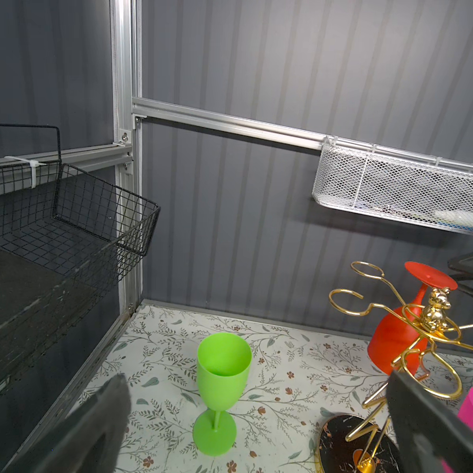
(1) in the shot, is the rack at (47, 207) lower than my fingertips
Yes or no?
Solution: No.
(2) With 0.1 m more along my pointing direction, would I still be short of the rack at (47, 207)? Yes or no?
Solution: Yes.
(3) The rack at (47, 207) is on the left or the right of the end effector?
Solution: left
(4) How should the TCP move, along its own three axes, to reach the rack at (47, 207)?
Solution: 0.313 m to the left / 0.054 m down / 0.316 m forward.
